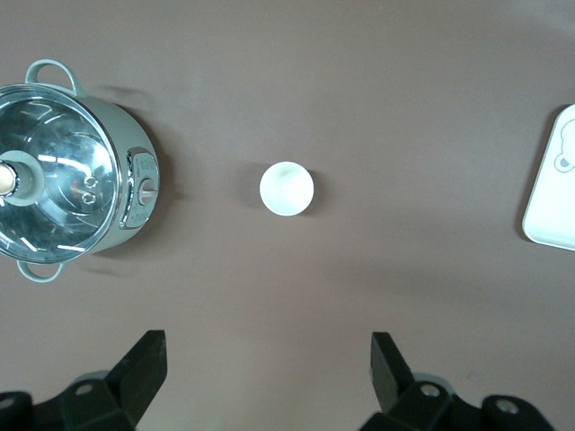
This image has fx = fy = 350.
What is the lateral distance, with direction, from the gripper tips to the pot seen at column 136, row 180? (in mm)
left: 206
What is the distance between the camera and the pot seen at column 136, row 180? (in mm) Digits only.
486
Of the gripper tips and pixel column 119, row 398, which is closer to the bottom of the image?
pixel column 119, row 398
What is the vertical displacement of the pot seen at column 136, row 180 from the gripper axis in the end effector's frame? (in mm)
up: 89
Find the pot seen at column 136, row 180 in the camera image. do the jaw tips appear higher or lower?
lower
